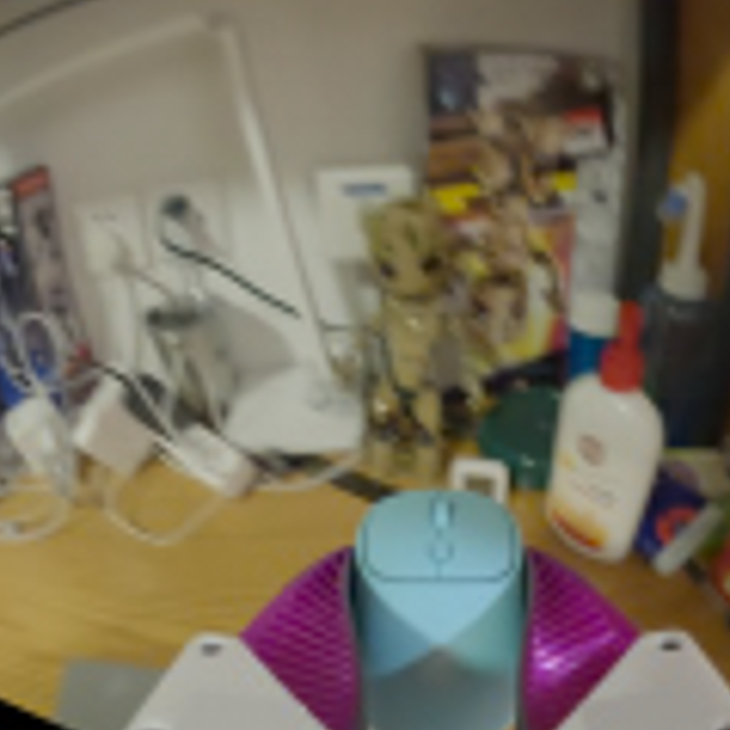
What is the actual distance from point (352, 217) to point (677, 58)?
373 millimetres

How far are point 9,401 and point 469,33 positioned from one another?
0.662 meters

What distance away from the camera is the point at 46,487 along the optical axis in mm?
496

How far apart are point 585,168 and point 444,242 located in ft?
0.510

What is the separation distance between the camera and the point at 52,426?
513 mm

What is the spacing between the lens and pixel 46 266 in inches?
20.05

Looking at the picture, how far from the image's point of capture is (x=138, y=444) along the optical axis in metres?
0.505

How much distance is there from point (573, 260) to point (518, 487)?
9.01 inches

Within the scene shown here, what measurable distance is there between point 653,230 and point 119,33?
0.609 meters

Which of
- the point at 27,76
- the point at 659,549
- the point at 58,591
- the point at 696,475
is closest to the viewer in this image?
the point at 659,549

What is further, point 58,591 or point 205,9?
point 205,9

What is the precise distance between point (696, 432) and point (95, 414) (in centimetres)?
56.8

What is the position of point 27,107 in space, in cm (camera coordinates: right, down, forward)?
(-39.2, -28.0, 45.8)

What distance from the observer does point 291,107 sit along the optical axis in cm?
48.3

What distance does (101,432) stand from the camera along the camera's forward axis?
0.473 m

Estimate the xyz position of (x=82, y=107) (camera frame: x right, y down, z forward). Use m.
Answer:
(-0.313, -0.269, 0.468)

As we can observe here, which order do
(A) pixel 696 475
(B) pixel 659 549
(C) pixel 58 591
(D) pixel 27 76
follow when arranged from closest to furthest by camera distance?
(B) pixel 659 549 → (C) pixel 58 591 → (A) pixel 696 475 → (D) pixel 27 76

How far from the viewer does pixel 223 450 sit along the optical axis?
471mm

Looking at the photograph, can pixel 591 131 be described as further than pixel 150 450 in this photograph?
No

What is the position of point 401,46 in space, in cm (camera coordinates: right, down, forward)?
(2.8, -30.9, 45.5)

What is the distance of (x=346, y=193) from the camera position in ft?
1.573

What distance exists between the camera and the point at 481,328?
52.7 centimetres

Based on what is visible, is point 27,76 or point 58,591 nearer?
point 58,591
